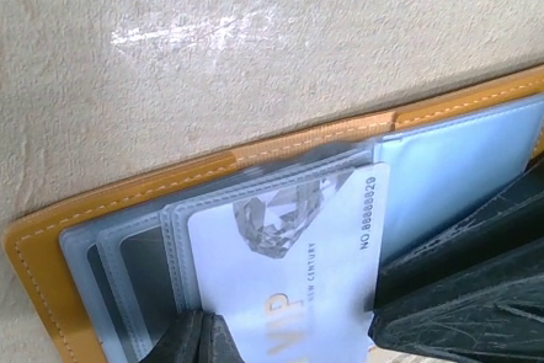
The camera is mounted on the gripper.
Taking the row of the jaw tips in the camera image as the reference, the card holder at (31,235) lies above it.
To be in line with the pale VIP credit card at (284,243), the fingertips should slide 2.3 cm right.
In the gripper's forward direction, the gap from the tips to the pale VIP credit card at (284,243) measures 1.5 cm.
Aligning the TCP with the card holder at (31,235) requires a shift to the left.
